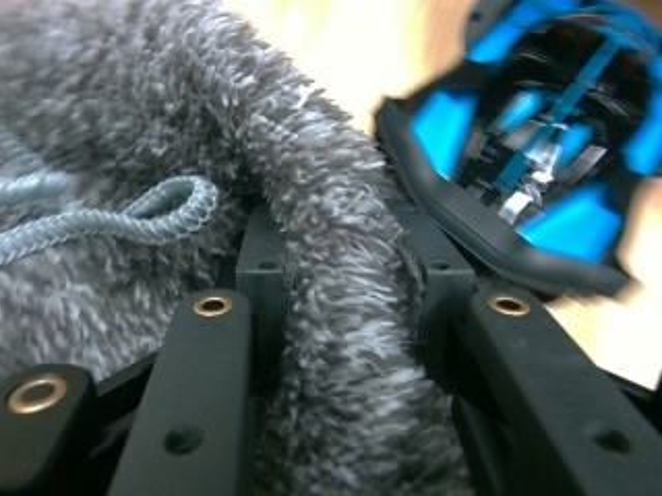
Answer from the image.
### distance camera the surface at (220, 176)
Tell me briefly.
Around 0.108 m.

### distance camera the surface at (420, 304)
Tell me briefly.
Around 0.082 m.

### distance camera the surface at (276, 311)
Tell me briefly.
Around 0.081 m.

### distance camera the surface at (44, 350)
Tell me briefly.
Around 0.091 m.

